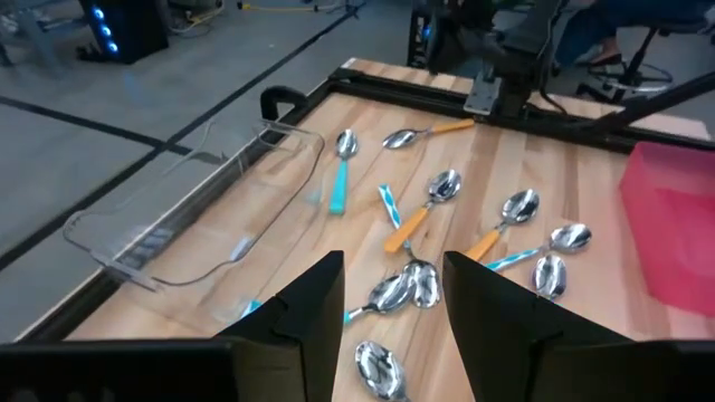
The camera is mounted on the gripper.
By how much should the gripper move forward to bring its tips level with the orange handle @ (393, 243)?

About 309 mm.

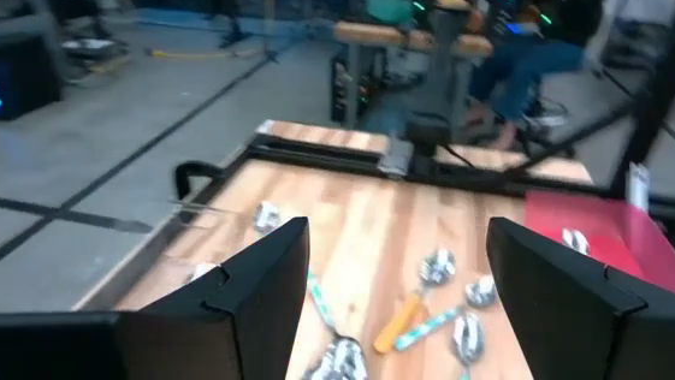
By how much should the gripper move forward to bring its tips level with the orange handle @ (401, 320)?

About 307 mm.

